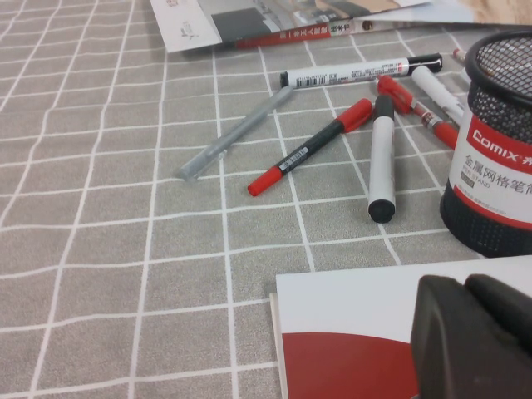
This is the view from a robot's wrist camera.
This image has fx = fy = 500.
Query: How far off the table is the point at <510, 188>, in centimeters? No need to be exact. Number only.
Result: 5
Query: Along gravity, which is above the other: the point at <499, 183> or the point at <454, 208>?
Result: point at <499, 183>
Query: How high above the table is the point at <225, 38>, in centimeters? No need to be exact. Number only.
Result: 2
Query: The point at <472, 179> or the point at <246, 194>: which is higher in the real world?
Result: point at <472, 179>
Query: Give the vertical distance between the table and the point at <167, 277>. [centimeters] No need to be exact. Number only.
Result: 0
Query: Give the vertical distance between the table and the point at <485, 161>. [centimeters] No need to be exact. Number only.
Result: 6
